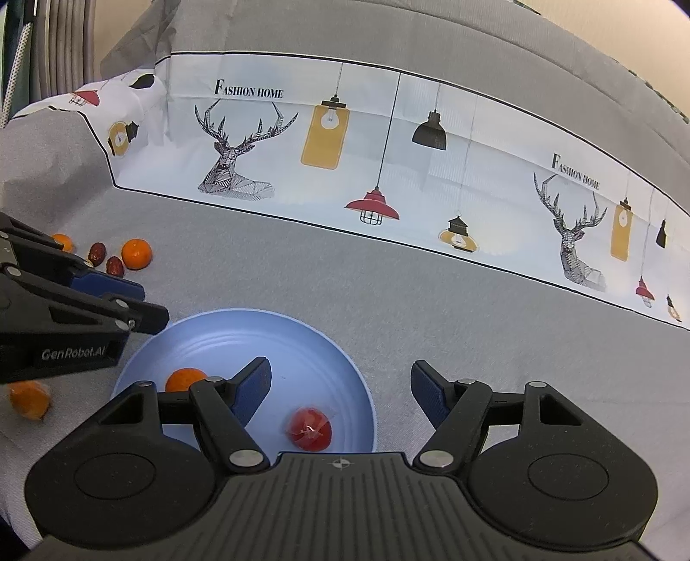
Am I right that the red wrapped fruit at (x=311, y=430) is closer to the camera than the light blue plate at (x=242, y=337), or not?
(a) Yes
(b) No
a
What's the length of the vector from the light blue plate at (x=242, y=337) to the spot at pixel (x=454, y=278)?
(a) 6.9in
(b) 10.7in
b
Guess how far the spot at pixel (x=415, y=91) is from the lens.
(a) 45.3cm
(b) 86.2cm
a
